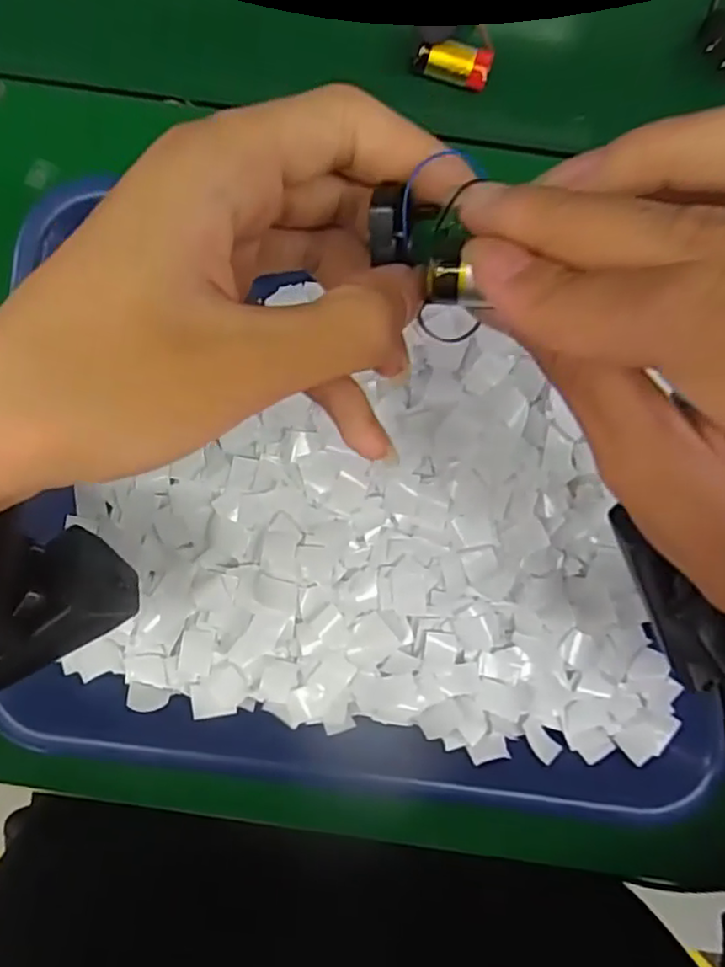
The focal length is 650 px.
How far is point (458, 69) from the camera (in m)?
0.29
